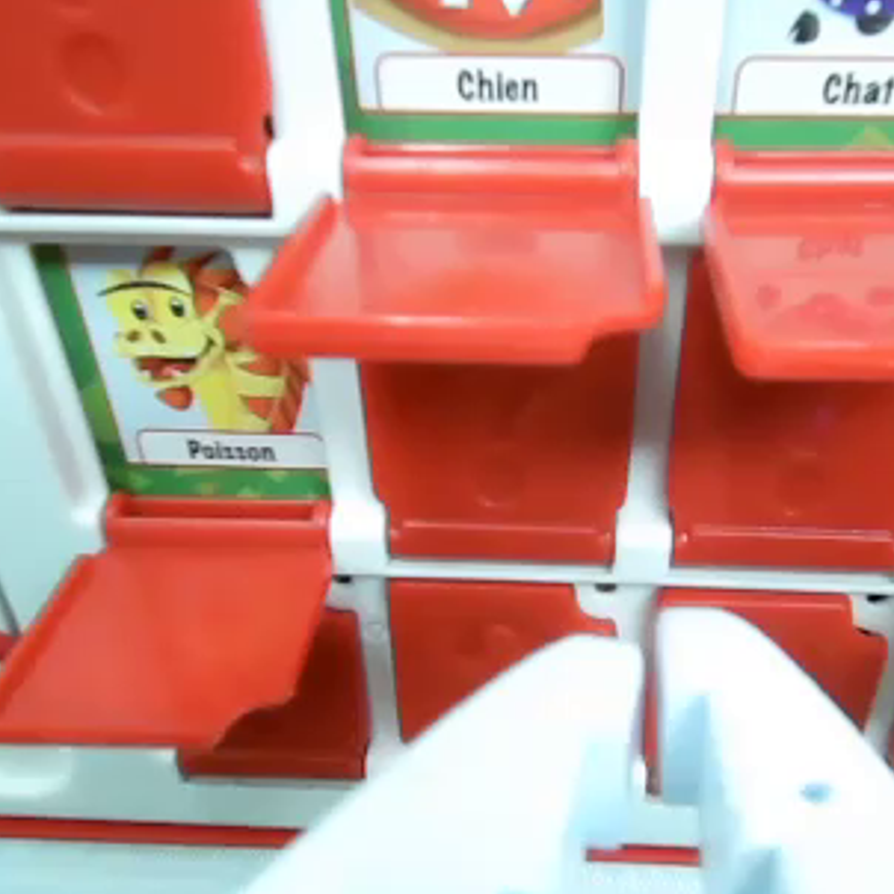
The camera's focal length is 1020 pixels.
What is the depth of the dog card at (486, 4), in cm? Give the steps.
Real span ≈ 2.6 cm
Edges: (333, 4), (640, 4)
Span in pixels = 640 − 333 = 307 px
Distance = focal length × real span / span in pixels = 1020 × 2.6 / 307 = 8.6 cm
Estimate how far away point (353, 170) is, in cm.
9.0
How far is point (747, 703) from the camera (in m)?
0.08
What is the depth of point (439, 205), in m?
0.09
